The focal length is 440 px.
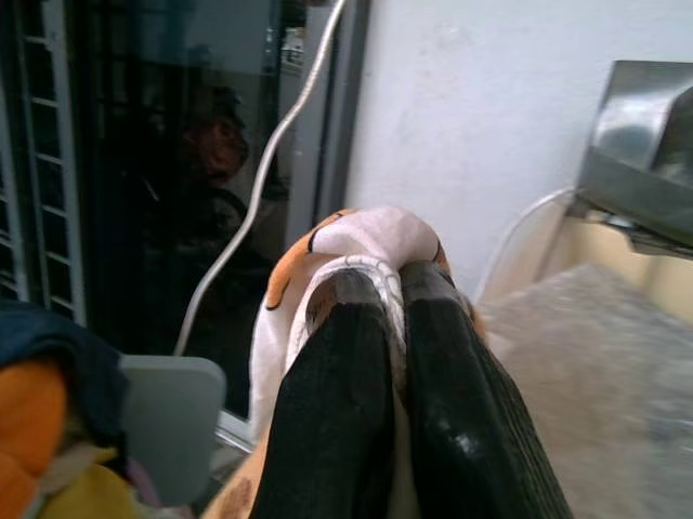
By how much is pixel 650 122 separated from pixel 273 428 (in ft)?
1.587

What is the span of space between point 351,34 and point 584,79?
32.0 centimetres

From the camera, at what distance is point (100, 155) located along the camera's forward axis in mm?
1011

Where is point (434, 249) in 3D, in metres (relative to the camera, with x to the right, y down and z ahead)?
(0.020, -0.001, 0.101)

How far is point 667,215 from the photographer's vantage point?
16.51 inches

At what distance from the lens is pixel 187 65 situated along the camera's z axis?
1.044 meters

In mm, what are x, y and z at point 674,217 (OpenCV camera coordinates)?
(309, -34, 417)

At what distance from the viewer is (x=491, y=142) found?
618mm

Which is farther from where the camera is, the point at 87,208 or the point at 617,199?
the point at 87,208

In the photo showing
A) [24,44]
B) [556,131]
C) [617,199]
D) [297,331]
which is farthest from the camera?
[24,44]

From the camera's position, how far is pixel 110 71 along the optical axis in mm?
1055

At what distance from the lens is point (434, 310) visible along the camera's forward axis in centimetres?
7.1

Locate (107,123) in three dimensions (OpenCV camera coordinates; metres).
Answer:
(-0.571, -0.311, 1.046)

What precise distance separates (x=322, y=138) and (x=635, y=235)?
17.35 inches

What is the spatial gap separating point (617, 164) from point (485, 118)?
0.224 meters

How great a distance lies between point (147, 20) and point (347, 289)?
1.213m

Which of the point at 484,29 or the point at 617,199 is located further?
the point at 484,29

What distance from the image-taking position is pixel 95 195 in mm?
1012

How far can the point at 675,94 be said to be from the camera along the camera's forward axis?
1.325 feet

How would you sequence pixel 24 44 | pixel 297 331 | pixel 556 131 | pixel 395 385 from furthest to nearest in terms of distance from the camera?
pixel 24 44 > pixel 556 131 > pixel 297 331 > pixel 395 385

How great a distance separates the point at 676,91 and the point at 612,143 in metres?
0.064

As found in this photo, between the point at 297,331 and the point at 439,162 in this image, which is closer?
the point at 297,331

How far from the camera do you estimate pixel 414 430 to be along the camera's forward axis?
0.200ft
